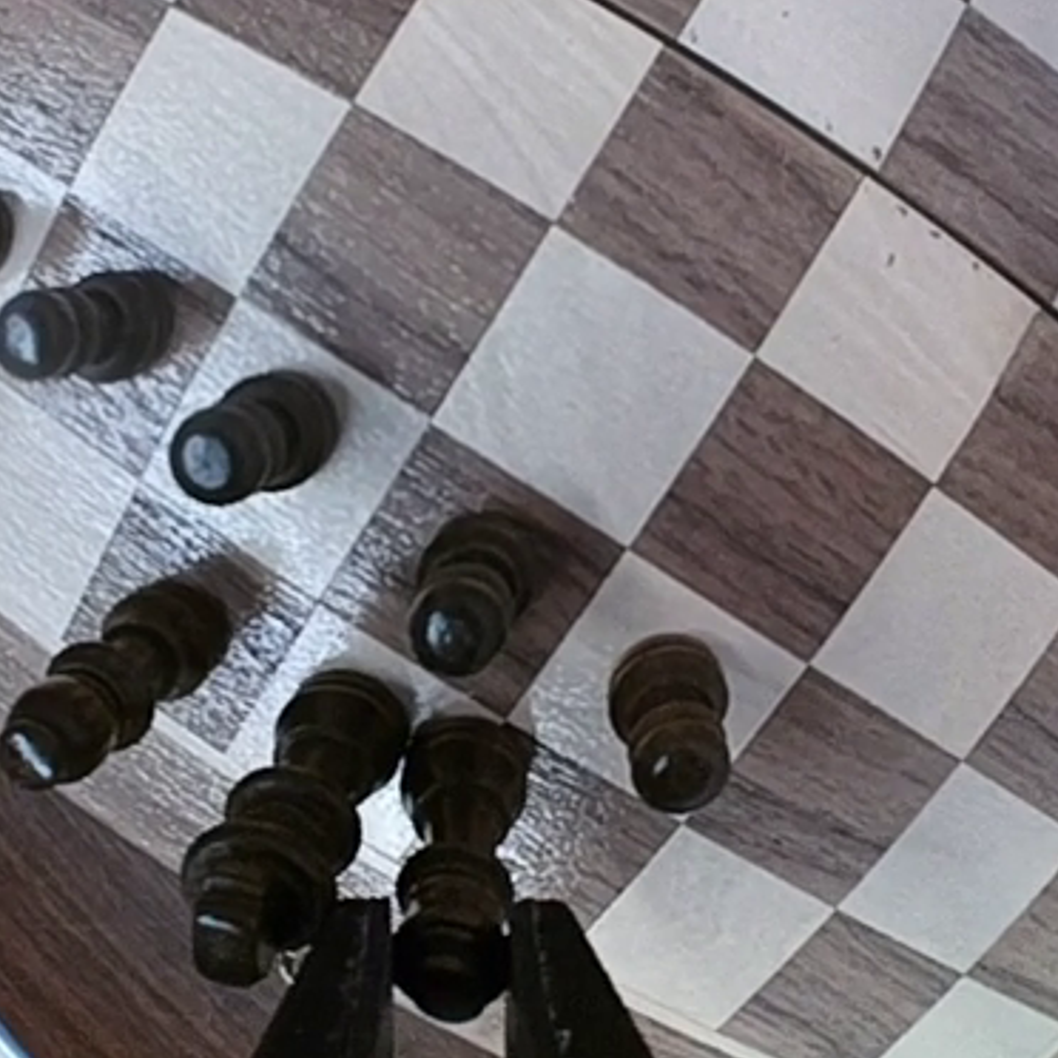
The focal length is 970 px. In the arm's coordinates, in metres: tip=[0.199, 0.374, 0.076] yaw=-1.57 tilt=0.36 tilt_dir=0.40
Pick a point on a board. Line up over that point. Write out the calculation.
Board: pixel (752, 183)
Where the gripper would land: (450, 947)
Gap right in the image ≈ 0.035 m
Gap up in the image ≈ 0.083 m
Image right, in the arm's axes = (cos(yaw), sin(yaw)) = (cos(-1.57), sin(-1.57)) = (0.001, -1.000)
Image up, in the arm's axes = (-sin(yaw), cos(yaw)) = (1.000, 0.001)
Move = gap right × image right + gap up × image up = 0.035 × (0.001, -1.000) + 0.083 × (1.000, 0.001) = (0.083, -0.035) m
Goal = tip + move = (0.199, 0.374) + (0.083, -0.035) = (0.282, 0.339) m
Length of the move = √(0.083² + (-0.035)²) = 0.090 m
Lined up already (within 0.02 m)? 0.090 ≥ 0.02, so no
